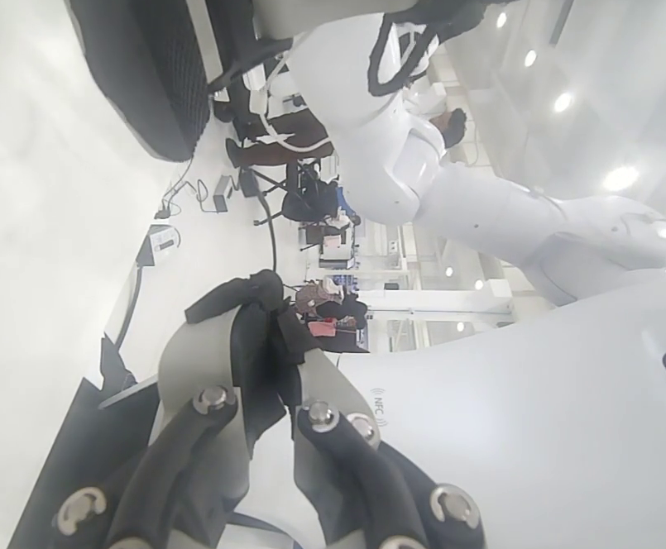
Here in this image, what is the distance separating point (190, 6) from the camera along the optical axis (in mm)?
107

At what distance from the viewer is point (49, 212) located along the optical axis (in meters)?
0.262

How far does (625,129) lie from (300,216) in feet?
11.398

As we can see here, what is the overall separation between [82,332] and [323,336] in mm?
3851

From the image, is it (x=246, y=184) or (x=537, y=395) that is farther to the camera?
(x=246, y=184)

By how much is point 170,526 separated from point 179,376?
0.046m

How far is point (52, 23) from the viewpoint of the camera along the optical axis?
0.282 m

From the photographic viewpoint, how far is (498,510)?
296 mm

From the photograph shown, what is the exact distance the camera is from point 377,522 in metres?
0.063

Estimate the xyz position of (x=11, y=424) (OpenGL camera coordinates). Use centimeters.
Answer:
(-22.4, -10.4, -21.4)

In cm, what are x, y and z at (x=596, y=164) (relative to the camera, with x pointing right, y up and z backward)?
(282.2, 113.9, -477.3)

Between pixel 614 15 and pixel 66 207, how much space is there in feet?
18.871

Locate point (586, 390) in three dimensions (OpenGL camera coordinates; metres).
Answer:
(0.200, -0.098, -0.323)

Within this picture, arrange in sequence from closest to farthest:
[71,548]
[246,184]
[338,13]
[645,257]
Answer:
[71,548]
[338,13]
[645,257]
[246,184]

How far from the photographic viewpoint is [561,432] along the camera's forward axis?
0.311 metres

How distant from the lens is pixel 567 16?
4.983 metres

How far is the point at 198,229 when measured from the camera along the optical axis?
2.161 m

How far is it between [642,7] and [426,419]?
5484 mm

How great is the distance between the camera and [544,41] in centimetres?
525.7

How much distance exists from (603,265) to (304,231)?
5.516m

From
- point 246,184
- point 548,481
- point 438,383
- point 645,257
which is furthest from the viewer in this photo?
point 246,184

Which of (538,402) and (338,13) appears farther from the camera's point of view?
(538,402)

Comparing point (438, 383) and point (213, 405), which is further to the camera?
point (438, 383)
